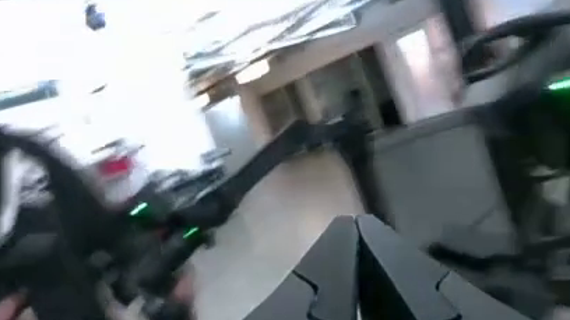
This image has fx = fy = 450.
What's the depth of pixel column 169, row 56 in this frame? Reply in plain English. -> Pixel column 169, row 56 is at a depth of 4.51 meters.
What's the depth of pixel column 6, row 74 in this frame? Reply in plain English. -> Pixel column 6, row 74 is at a depth of 3.66 meters.
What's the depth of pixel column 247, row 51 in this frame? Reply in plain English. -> Pixel column 247, row 51 is at a depth of 5.05 meters.
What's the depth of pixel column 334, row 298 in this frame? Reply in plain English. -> Pixel column 334, row 298 is at a depth of 0.06 meters.
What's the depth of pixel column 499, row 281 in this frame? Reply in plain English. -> Pixel column 499, row 281 is at a depth of 0.21 meters.
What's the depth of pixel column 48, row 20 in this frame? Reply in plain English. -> Pixel column 48, row 20 is at a depth of 3.80 meters.
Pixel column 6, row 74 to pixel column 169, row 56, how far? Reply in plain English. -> The straight-line distance between pixel column 6, row 74 and pixel column 169, row 56 is 1.41 meters.
